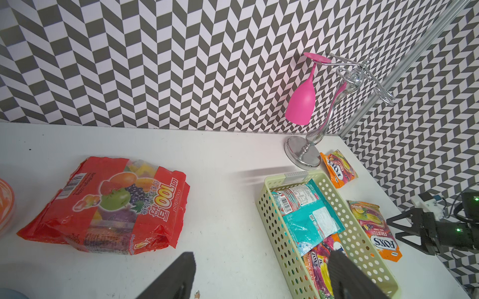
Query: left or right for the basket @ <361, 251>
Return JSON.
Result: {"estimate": "right"}
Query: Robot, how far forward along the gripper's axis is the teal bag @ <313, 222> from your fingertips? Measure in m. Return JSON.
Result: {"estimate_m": 0.216}
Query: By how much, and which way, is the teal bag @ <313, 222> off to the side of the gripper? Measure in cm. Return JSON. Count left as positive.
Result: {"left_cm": -13.9}
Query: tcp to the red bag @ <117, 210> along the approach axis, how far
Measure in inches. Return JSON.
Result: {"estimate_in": 5.3}
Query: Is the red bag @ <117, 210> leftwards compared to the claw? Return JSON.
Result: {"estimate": true}
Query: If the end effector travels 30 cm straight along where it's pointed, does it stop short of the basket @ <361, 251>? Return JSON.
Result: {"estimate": false}
